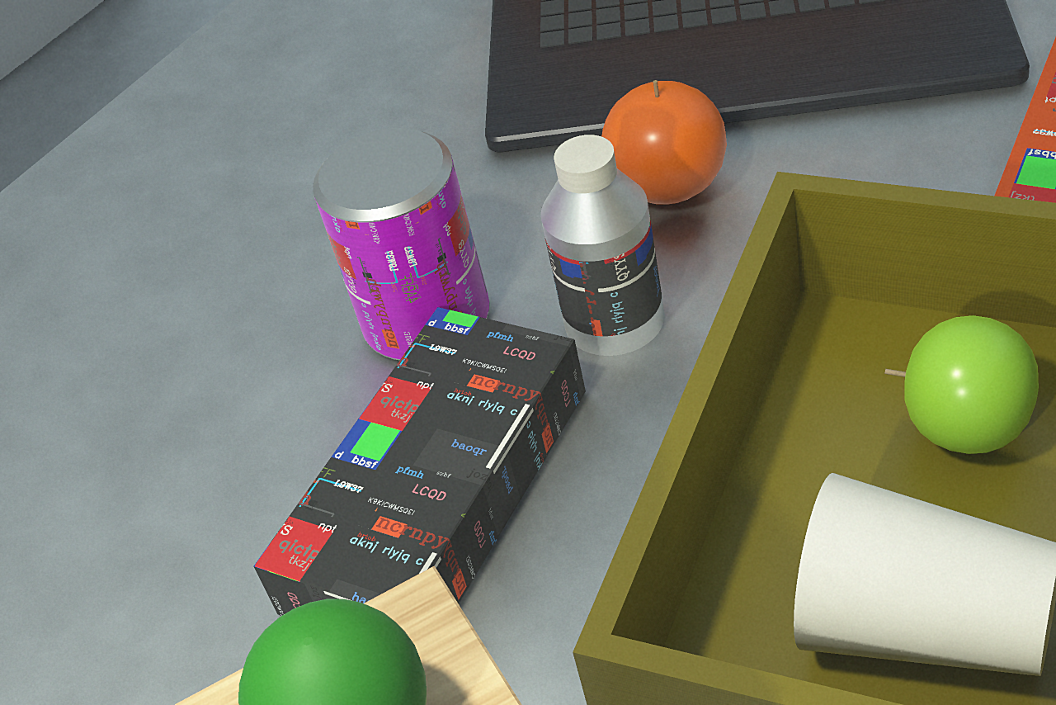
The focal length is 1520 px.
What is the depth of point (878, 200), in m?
0.755
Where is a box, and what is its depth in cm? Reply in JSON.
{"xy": [428, 464], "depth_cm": 72.8}
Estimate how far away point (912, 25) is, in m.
0.955
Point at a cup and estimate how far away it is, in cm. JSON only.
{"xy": [921, 584], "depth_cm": 60.3}
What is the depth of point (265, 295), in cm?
89.9
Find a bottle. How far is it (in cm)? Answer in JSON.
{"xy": [601, 251], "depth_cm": 76.2}
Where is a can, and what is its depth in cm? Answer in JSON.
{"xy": [399, 234], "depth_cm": 76.8}
